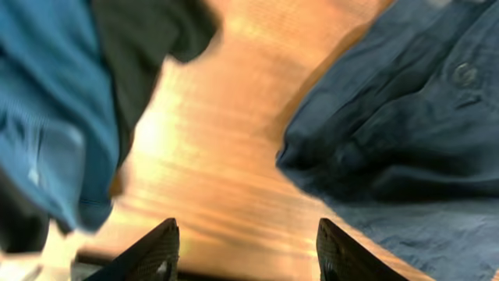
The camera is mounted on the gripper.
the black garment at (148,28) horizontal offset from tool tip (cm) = left: 6.9
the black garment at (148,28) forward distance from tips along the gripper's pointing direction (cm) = 11.9
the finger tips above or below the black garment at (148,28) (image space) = below
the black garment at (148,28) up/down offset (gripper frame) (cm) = up: 6.6
